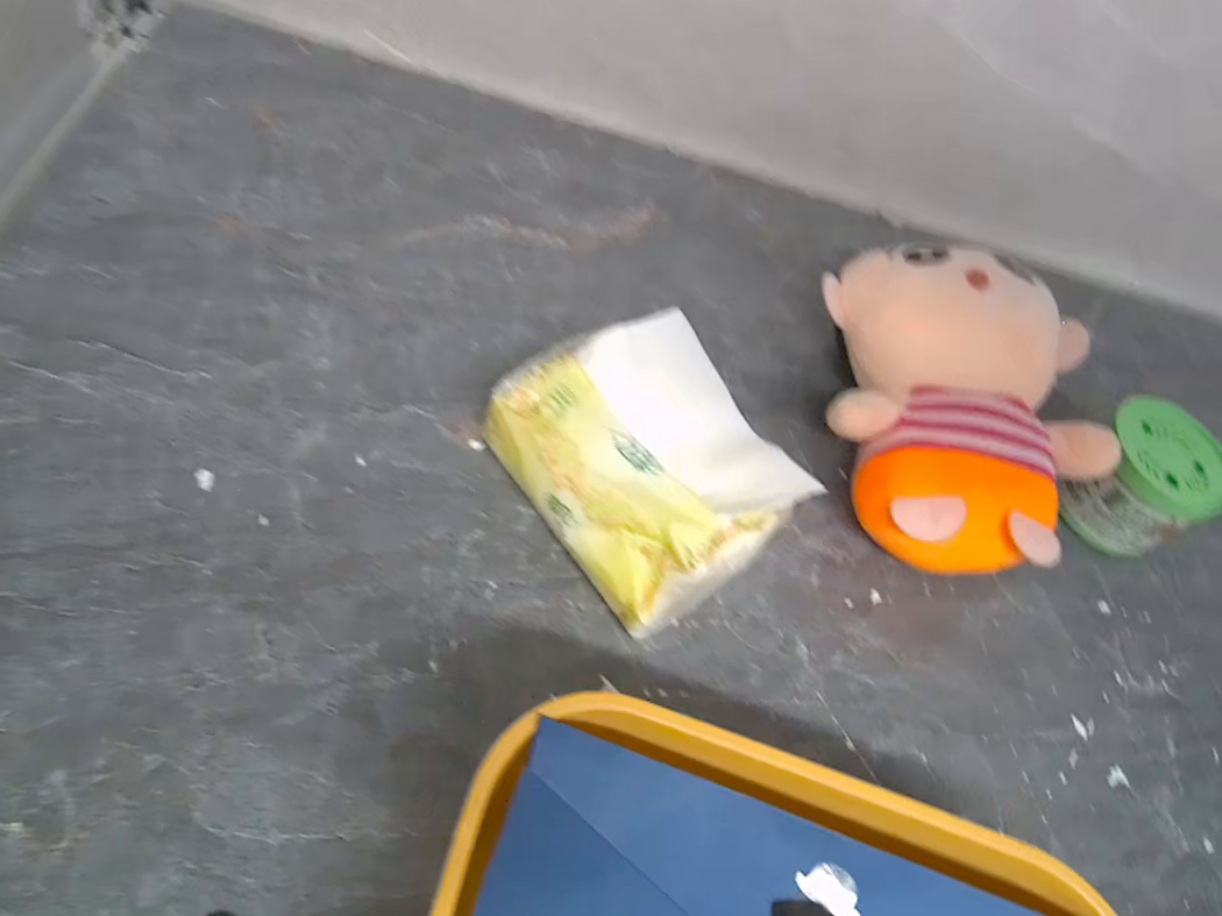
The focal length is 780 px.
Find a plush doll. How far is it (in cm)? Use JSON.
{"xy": [959, 341], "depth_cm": 38.3}
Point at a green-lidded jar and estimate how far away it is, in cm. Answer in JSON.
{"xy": [1169, 487], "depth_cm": 40.1}
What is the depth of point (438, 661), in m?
0.338
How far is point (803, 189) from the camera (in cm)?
56.7
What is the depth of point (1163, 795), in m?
0.370
